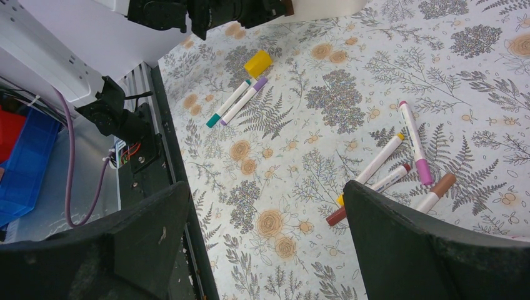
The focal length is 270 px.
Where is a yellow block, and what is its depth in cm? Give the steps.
Location: (260, 62)
Opposite edges: (248, 73), (268, 54)
Apparent span = √((268 − 248)² + (73 − 54)²) = 28 px
Actual span ≈ 5.4 cm
Depth = focal length × actual span / apparent span = 270 × 5.4 / 28 = 52.1 cm
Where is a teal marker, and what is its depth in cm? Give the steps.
Location: (245, 84)
Opposite edges: (208, 126), (249, 80)
Apparent span = √((249 − 208)² + (126 − 80)²) = 62 px
Actual span ≈ 12.3 cm
Depth = focal length × actual span / apparent span = 270 × 12.3 / 62 = 53.6 cm
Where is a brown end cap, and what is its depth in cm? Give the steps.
Location: (447, 180)
Opposite edges: (436, 193), (453, 174)
Apparent span = √((453 − 436)² + (193 − 174)²) = 25 px
Actual span ≈ 3.0 cm
Depth = focal length × actual span / apparent span = 270 × 3.0 / 25 = 32.4 cm
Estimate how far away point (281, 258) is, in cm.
35.5
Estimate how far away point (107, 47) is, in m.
0.747
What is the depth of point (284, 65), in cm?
52.9
